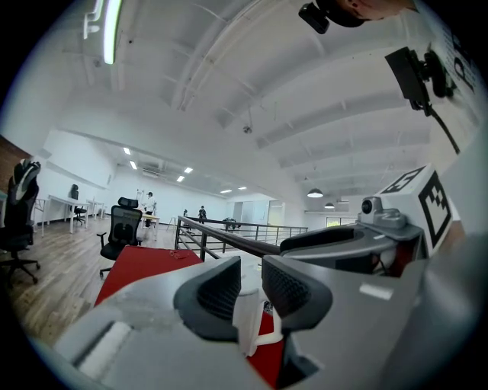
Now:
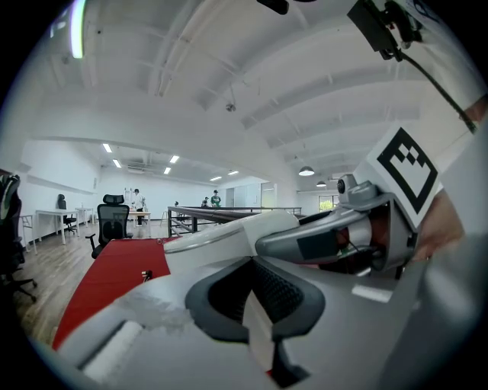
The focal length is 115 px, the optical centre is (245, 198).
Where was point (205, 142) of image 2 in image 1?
[220, 158]
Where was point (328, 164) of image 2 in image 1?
[337, 186]
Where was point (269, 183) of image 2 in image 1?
[277, 201]
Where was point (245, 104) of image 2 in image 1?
[260, 127]
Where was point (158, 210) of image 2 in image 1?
[166, 215]
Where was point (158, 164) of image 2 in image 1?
[173, 171]
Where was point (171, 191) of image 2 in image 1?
[182, 198]
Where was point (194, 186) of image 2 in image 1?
[205, 196]
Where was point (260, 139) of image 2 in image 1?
[272, 159]
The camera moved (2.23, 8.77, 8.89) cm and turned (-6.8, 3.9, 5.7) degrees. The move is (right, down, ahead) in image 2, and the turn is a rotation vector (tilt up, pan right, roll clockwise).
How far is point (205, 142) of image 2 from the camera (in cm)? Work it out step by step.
Same point in image 1: (220, 158)
Lens distortion: too large to triangulate
Depth ~ 239.0 cm
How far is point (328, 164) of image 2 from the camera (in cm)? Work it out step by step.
Same point in image 1: (337, 186)
Lens distortion: too large to triangulate
Depth ~ 457.1 cm
